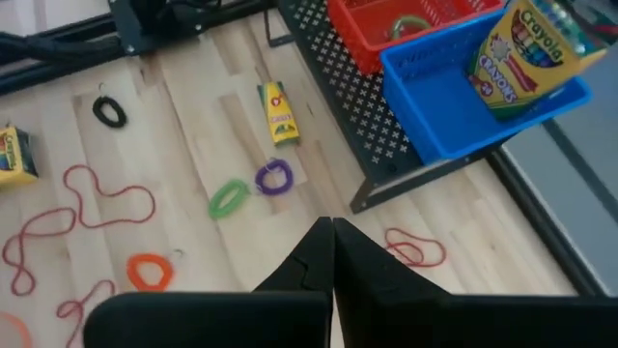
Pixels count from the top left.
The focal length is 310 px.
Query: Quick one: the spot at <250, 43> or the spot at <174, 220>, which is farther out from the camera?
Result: The spot at <250, 43>.
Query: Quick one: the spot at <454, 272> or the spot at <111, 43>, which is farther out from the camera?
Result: The spot at <111, 43>.
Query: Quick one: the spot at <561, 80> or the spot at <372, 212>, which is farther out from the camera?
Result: The spot at <372, 212>.
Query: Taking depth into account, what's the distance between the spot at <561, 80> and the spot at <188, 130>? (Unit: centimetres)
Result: 42.9 cm.
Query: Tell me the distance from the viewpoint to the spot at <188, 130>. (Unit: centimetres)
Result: 45.5 cm.
